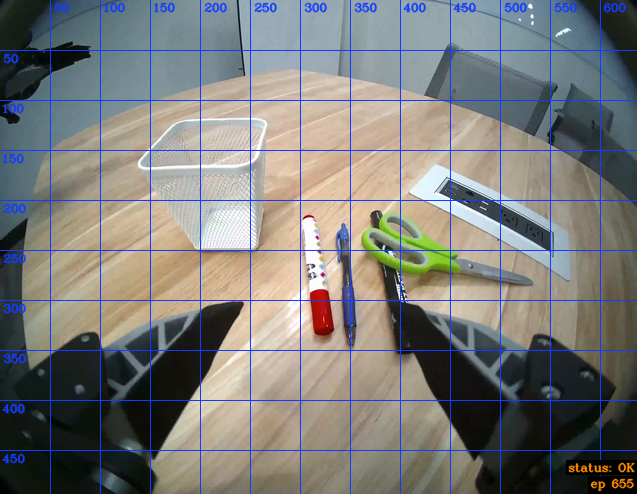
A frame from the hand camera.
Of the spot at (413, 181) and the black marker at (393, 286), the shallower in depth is the black marker at (393, 286).
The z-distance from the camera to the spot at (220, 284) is 23.0 centimeters.
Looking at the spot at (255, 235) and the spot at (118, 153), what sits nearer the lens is the spot at (255, 235).
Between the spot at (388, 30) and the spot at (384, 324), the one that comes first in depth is the spot at (384, 324).
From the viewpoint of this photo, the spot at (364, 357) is 19.0 centimeters away.
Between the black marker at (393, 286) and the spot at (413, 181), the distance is 21.6 centimeters.
